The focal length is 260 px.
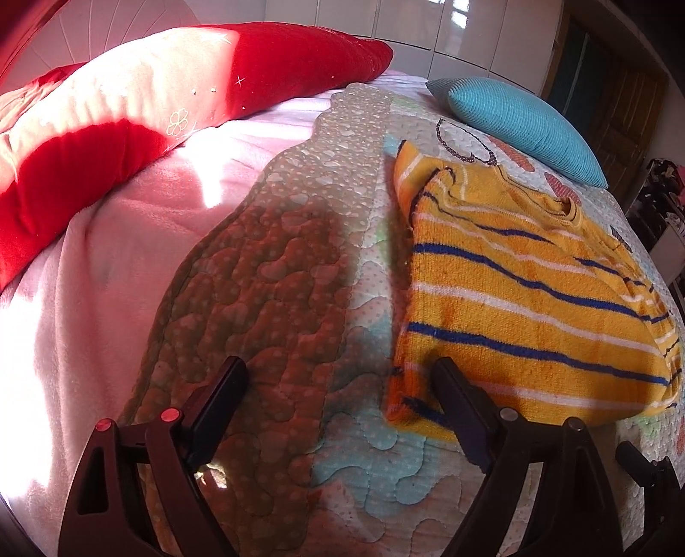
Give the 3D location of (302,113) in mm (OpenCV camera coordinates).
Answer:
(-59, -277, 354)

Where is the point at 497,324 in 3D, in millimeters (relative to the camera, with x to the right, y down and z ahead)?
(75, 18, 109)

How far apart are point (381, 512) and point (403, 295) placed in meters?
0.116

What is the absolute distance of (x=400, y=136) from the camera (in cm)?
30.7

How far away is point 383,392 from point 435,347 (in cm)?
3.2

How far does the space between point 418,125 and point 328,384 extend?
0.389 metres

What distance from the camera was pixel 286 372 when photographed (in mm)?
114

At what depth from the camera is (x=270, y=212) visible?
0.172 meters

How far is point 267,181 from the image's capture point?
7.55 inches

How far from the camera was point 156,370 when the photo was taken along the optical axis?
0.100 meters

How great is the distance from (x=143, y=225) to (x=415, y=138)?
0.338m

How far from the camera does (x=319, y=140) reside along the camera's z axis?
258 mm

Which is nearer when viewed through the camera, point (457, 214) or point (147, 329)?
point (147, 329)

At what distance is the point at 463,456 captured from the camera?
9.6 centimetres

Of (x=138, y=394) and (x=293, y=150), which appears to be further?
(x=293, y=150)

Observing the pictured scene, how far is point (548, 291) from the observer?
0.382 feet

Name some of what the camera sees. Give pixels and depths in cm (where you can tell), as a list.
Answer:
- small yellow knitted sweater (535, 291): 11.7 cm
- quilted bedspread (266, 300): 13.4 cm
- pink blanket (86, 300)

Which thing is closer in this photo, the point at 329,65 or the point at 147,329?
the point at 147,329
